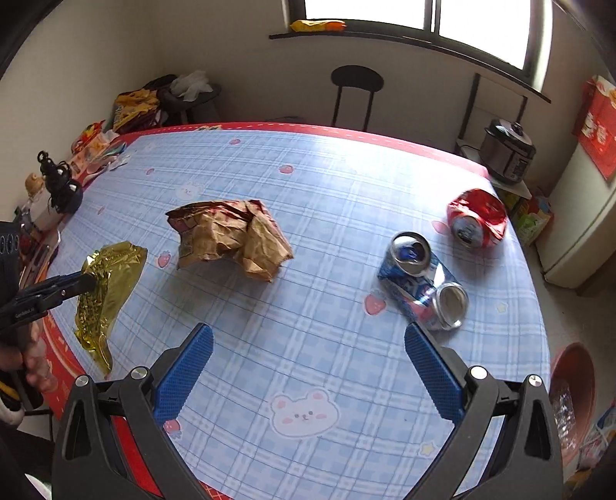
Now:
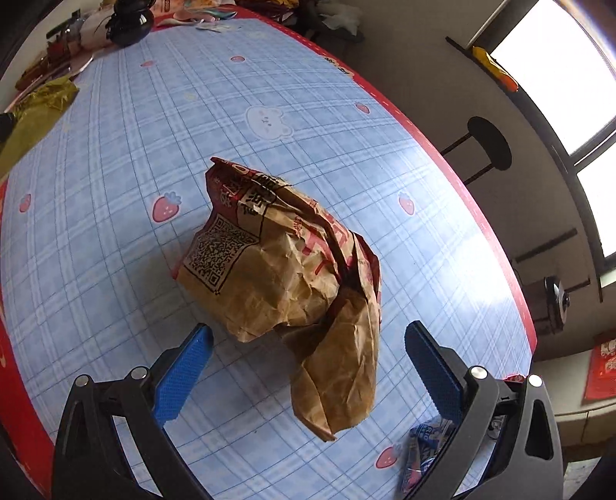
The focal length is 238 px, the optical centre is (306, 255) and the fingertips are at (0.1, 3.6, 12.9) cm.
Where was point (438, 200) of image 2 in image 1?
[310, 151]
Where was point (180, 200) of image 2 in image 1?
[169, 251]
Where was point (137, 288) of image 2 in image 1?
[169, 298]
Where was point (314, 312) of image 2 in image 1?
[239, 237]
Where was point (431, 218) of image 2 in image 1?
[308, 163]
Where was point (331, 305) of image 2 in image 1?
[246, 230]
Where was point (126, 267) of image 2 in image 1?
[159, 294]
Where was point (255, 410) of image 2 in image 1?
[254, 313]
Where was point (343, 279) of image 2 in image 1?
[246, 218]
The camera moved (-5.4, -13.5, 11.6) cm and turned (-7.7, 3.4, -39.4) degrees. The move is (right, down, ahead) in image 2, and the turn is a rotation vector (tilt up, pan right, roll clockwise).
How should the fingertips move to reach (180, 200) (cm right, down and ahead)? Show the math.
Same point in image 1: (169, 251)
Lens distortion: too large to triangulate
Depth by eye ≈ 17.7 cm
Right of the camera ≈ -10.7 cm
Down from the camera ≈ -4.7 cm
Offset = (right, down, depth) - fingertips = (-10.7, -4.7, 17.7) - (0.1, 3.6, 12.9) = (-10.8, -8.3, 4.8) cm
Would the fingertips close on that exact spot? no
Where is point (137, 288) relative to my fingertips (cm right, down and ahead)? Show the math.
Same point in image 1: (169, 298)
Lens distortion: too large to triangulate
Depth by eye ≈ 14.3 cm
Right of the camera ≈ -12.6 cm
Down from the camera ≈ 2.4 cm
Offset = (right, down, depth) - fingertips = (-12.6, 2.4, 14.3) - (0.1, 3.6, 12.9) = (-12.7, -1.2, 1.4) cm
Would the fingertips close on that exact spot? no
